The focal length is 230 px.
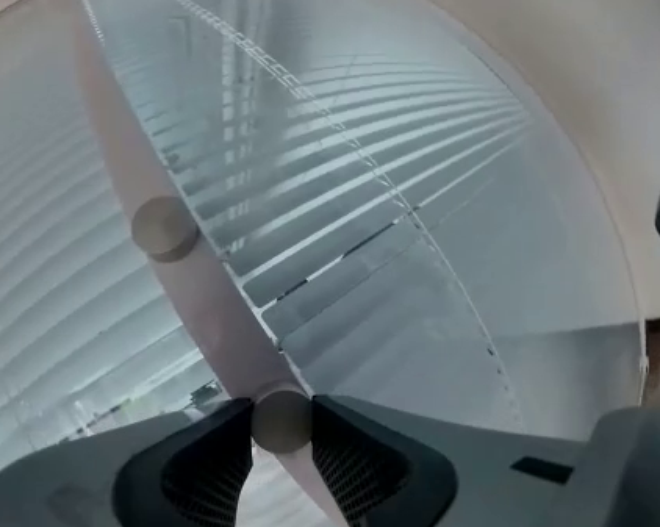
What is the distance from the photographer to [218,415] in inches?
2.76

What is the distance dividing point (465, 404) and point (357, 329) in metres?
0.124

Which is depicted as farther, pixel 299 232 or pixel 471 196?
pixel 471 196

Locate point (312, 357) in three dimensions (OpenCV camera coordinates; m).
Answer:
(-0.010, 0.061, 0.146)

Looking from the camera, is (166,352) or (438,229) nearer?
(166,352)

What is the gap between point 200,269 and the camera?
105mm

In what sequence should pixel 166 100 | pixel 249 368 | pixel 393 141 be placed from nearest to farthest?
1. pixel 249 368
2. pixel 166 100
3. pixel 393 141

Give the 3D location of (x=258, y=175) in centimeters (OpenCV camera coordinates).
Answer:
(-5.3, -6.9, 17.3)

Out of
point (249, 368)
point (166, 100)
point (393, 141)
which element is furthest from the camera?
point (393, 141)

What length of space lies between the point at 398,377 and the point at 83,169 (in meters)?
0.288

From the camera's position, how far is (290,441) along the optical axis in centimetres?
9.1

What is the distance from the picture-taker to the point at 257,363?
0.103m

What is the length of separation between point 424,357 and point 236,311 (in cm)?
14.5

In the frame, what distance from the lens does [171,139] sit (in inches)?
6.17

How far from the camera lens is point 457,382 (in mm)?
179

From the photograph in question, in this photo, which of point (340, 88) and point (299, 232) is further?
point (340, 88)

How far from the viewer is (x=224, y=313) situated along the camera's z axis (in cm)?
10.4

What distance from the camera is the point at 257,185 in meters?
0.170

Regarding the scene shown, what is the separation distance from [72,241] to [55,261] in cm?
1.9

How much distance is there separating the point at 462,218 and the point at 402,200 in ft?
0.243

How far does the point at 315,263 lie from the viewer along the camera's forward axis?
0.167 meters

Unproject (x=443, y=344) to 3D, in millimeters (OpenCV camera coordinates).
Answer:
(94, 64, 184)
